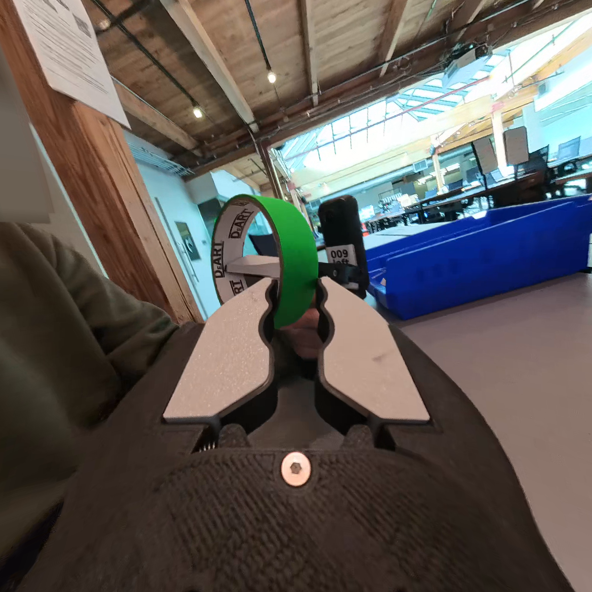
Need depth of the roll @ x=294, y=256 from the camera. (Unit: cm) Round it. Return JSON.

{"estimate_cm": 13}

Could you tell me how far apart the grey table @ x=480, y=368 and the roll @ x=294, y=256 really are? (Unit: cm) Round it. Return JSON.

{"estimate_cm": 23}

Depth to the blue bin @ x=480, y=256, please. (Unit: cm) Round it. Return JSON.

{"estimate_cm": 35}

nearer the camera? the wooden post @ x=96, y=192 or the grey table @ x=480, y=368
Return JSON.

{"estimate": "grey table"}

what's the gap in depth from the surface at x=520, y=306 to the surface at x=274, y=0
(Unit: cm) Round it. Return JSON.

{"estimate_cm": 245}

